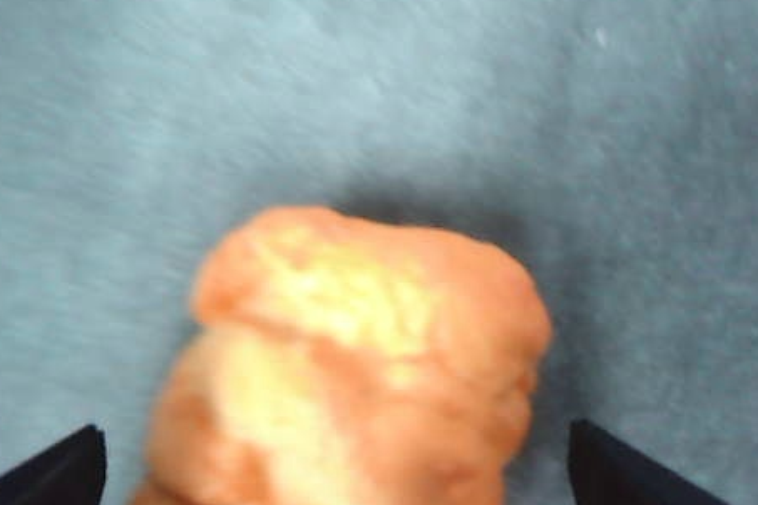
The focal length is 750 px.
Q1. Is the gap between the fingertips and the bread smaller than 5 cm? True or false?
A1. true

